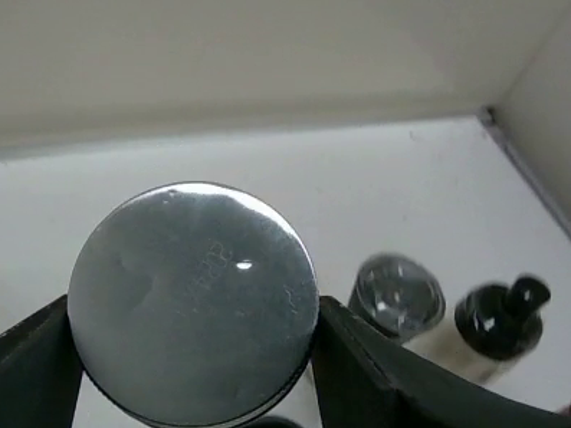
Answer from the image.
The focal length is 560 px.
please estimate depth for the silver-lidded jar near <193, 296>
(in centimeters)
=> It's about 12.5 centimeters away.
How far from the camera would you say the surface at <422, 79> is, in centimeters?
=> Maybe 71.7 centimeters.
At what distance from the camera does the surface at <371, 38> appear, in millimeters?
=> Roughly 631 millimeters from the viewpoint.
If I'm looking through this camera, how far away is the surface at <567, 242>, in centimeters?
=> Looks like 65.3 centimeters.
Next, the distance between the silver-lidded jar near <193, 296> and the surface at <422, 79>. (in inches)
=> Estimated: 25.5 inches.
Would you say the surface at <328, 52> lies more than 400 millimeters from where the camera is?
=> yes
